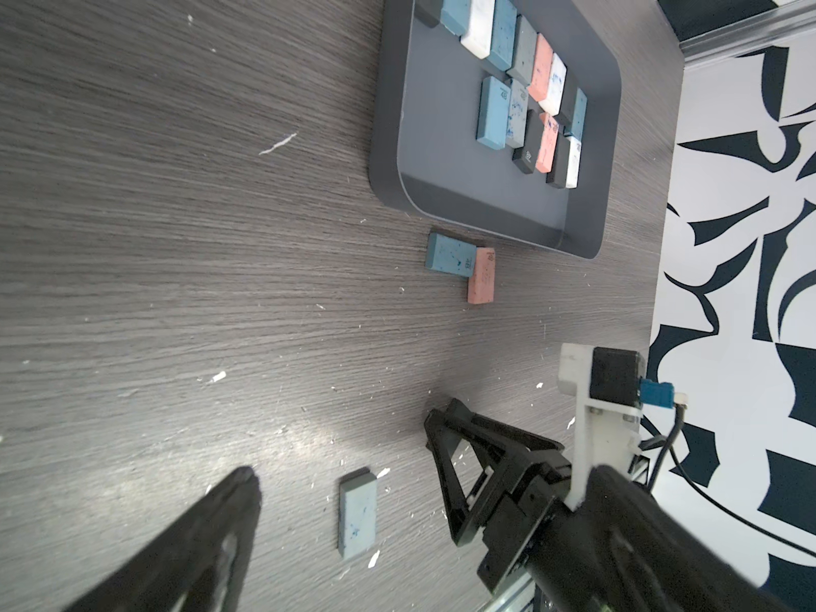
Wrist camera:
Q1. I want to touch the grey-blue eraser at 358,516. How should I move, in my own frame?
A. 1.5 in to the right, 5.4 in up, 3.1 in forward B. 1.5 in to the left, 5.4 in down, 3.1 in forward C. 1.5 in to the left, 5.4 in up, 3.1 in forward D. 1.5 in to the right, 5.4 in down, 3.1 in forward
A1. B.

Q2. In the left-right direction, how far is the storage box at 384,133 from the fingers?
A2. 0.7 in to the left

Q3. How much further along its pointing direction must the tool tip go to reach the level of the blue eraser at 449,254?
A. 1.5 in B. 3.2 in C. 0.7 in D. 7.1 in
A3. D.

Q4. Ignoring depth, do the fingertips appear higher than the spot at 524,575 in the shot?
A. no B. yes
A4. B.

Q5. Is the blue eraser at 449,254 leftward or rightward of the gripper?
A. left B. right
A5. B.

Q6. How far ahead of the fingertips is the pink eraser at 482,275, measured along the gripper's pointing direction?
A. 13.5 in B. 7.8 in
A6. B.

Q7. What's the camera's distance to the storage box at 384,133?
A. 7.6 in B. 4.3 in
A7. A.

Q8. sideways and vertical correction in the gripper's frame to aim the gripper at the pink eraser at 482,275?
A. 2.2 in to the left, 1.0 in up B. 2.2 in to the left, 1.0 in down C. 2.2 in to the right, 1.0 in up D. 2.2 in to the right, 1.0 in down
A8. D.

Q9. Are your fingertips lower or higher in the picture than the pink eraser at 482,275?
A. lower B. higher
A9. A.

